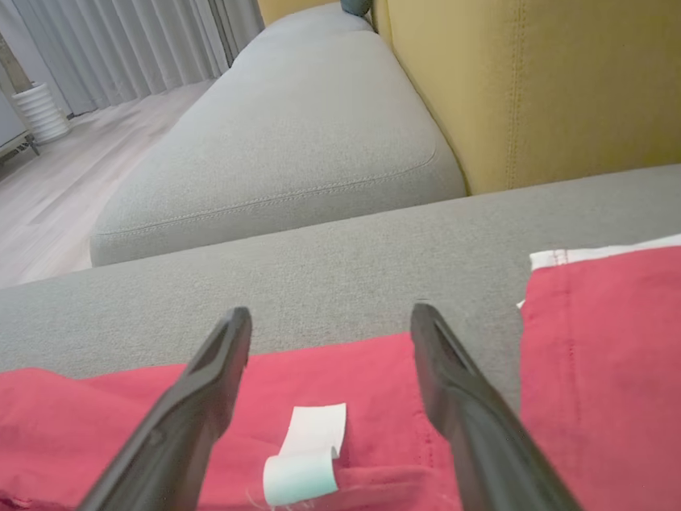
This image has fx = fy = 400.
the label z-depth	5.3 inches.
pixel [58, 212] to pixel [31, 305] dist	63.4 inches.
